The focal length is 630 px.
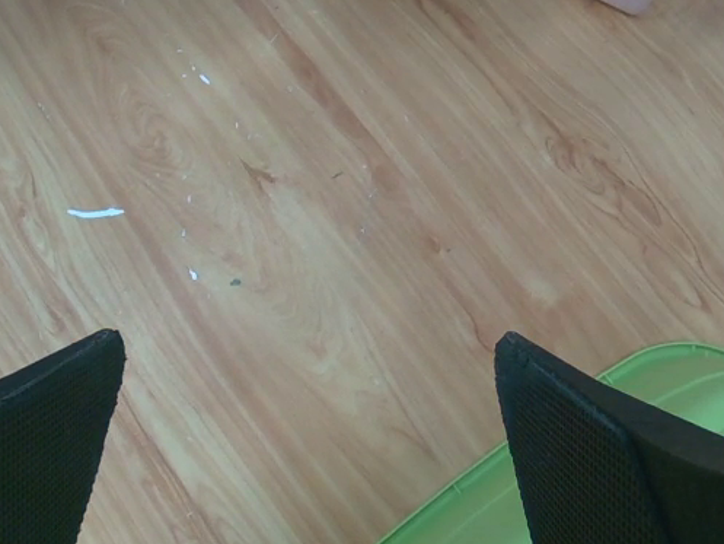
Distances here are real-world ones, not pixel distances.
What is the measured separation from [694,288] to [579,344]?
0.076 m

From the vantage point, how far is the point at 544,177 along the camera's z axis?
0.379 metres

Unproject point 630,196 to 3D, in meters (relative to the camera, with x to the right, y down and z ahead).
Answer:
(0.159, -0.045, 0.379)

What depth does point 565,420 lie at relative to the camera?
107mm

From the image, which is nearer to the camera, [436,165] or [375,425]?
[375,425]

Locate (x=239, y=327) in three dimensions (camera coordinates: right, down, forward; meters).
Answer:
(-0.070, 0.031, 0.353)

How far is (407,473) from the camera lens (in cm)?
33.9

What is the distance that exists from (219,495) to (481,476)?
14.0 centimetres

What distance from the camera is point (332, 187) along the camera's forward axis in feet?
1.226

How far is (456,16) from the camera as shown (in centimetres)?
40.2

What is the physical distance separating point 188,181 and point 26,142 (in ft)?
0.345

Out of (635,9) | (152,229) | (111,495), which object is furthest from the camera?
(635,9)

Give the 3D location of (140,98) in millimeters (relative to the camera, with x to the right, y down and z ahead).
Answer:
(-138, -108, 382)

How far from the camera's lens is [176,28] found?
0.394 meters

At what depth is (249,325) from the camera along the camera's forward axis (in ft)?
1.160

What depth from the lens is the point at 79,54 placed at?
0.388 metres

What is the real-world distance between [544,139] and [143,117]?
24.6 centimetres

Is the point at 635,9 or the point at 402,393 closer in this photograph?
the point at 402,393

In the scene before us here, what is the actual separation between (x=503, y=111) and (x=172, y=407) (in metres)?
0.262

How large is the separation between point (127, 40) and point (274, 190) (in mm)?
141

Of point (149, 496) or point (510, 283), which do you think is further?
point (510, 283)

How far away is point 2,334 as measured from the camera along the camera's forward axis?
13.68 inches

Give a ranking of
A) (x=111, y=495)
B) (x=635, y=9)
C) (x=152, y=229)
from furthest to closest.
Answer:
(x=635, y=9)
(x=152, y=229)
(x=111, y=495)
